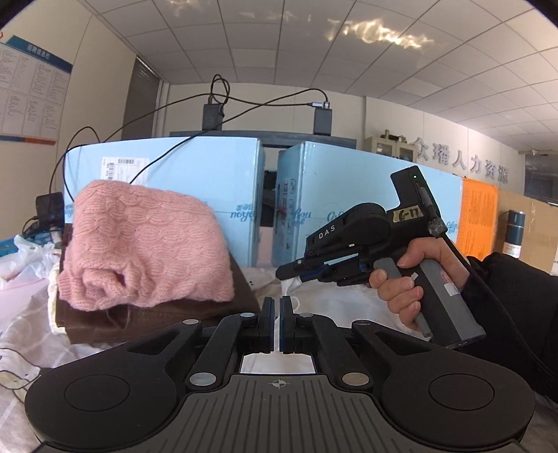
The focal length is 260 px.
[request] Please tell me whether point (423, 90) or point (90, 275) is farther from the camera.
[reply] point (423, 90)
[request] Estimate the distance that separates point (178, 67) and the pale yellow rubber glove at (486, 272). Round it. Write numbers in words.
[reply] no pale yellow rubber glove in this image
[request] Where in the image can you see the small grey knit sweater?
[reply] no small grey knit sweater in view
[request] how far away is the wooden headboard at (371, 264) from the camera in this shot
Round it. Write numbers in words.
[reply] not in frame
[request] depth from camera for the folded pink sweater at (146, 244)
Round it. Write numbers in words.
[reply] twenty-six centimetres
